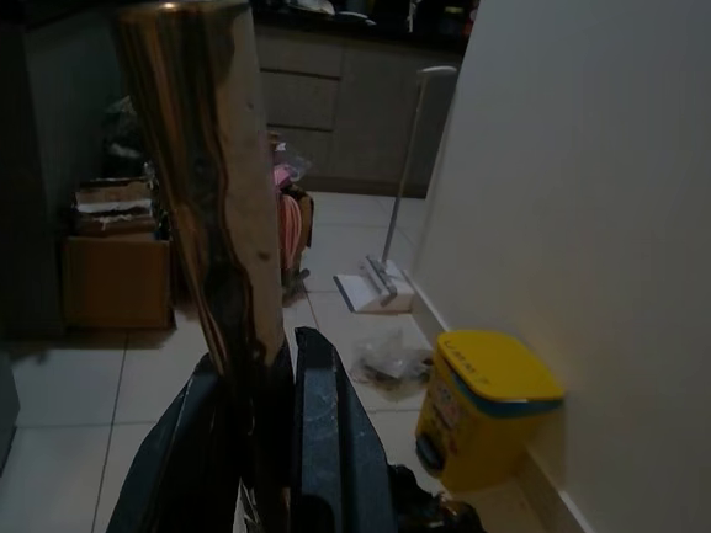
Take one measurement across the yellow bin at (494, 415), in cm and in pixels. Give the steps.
Physical size ≈ 21.7 cm
Edge pixels: (426, 399), (536, 426)
Size in pixels = √((536 - 426)² + (426 - 399)²) = 113 px
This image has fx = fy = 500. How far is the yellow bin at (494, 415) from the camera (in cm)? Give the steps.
Distance = focal length · physical size / size in pixels = 500 · 21.7 / 113 = 96.0 cm
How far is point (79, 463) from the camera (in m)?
1.00
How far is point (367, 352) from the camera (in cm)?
128.5
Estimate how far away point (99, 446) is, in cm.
103.9
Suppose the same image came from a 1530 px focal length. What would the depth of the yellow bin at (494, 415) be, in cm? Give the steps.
Distance = focal length · physical size / size in pixels = 1530 · 21.7 / 113 = 293.8 cm
